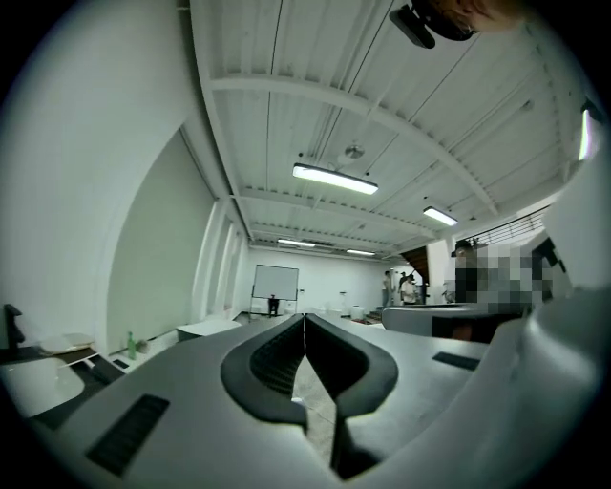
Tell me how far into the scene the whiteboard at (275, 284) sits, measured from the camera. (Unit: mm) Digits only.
3819

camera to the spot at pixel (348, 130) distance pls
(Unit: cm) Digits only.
137.3

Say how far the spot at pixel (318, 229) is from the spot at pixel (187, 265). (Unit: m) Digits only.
3.393

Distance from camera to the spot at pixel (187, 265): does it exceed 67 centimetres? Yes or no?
Yes

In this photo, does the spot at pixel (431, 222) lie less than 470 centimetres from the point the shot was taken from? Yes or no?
Yes

